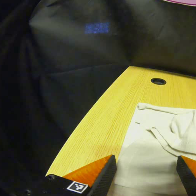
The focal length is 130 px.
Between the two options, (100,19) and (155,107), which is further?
(100,19)

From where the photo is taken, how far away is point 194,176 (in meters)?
0.060

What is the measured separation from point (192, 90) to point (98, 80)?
15.44 inches

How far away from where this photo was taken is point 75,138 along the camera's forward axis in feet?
0.610

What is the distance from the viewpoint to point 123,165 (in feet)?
0.431

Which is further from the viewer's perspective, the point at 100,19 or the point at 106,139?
the point at 100,19

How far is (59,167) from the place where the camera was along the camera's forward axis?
0.140m

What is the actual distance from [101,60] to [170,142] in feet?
1.456

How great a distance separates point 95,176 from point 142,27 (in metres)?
0.472

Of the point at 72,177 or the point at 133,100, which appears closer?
the point at 72,177

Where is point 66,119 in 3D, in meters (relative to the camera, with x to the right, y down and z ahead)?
(-0.184, 0.127, 0.675)

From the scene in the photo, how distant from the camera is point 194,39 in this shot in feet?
0.951

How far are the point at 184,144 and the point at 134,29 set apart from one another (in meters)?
0.438

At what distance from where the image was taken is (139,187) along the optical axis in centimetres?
9.8

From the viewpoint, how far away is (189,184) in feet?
0.198

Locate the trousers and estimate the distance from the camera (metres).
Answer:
[149,166], 0.120 metres

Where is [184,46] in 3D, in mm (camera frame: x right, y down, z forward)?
(284, -228, 326)

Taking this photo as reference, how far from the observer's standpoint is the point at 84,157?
0.504 ft
